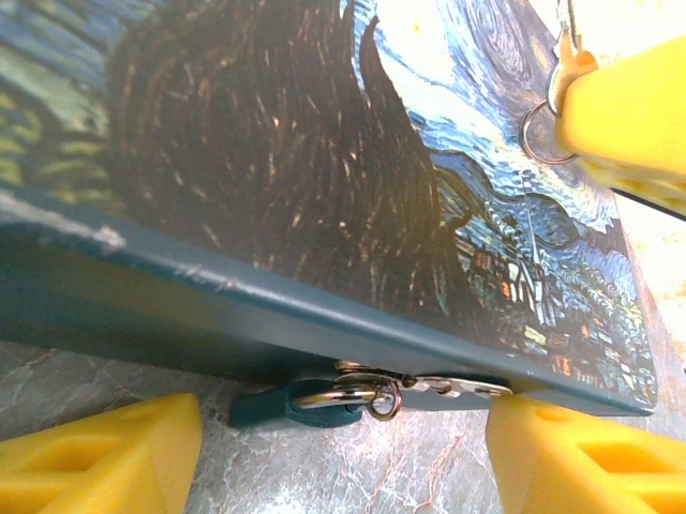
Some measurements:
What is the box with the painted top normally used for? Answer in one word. Storage
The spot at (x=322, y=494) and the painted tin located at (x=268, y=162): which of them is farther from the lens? The spot at (x=322, y=494).
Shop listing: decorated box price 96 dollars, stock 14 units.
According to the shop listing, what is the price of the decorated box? The decorated box is priced at 96 dollars.
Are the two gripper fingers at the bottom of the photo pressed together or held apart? The two fingers are held apart.
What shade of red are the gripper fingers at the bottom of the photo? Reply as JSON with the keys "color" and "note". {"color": "yellow", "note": "The gripper fingers are yellow, not red."}
